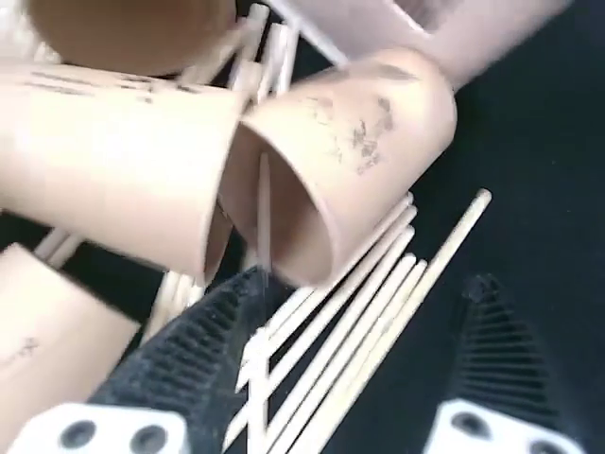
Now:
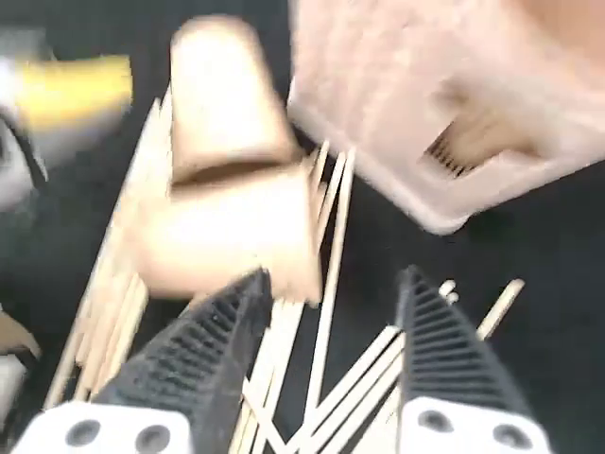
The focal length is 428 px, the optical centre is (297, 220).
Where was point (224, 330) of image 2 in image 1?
on the gripper
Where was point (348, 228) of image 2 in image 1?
hidden
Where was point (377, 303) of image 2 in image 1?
hidden
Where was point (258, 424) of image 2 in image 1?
hidden
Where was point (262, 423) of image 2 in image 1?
hidden
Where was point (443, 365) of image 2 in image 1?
on the gripper
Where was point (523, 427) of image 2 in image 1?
on the gripper
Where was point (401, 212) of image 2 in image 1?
hidden
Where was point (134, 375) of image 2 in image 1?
on the gripper
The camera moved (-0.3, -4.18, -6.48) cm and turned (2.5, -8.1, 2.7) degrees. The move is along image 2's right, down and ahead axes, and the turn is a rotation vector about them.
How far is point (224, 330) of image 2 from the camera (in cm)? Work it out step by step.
In image 1: it moves with the camera, so can't triangulate
Depth ≈ 10.5 cm
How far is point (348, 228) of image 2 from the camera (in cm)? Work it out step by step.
In image 1: hidden, so can't triangulate
Depth ≈ 27.6 cm
